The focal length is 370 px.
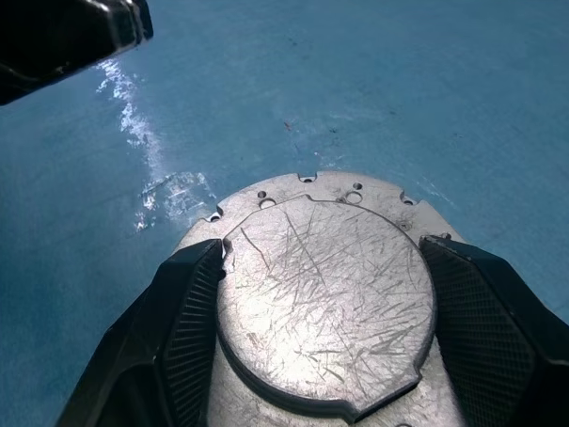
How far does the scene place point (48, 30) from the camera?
0.214 ft

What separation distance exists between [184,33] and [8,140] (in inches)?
5.91

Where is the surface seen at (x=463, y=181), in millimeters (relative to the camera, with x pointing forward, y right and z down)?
(179, 86, -15)

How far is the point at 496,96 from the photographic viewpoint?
0.218 meters

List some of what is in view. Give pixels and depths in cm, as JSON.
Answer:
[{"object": "closed housing", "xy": [326, 294], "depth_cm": 9.1}]

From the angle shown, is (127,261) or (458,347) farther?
(127,261)

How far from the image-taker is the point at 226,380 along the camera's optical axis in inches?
3.31

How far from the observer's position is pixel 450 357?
0.272 ft

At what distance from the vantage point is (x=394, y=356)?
0.263 ft

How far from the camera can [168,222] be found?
0.170 m

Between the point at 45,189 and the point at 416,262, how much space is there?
0.186 meters

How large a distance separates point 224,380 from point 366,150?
145 mm

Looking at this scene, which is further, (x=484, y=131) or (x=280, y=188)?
(x=484, y=131)

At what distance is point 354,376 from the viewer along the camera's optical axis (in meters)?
0.078

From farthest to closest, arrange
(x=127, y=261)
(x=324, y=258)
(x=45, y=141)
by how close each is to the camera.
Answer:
(x=45, y=141), (x=127, y=261), (x=324, y=258)

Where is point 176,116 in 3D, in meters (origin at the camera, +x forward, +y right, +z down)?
(0.223, -0.065, -0.059)

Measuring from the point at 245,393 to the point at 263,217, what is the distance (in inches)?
1.85

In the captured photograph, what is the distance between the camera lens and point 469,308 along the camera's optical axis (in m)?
0.077
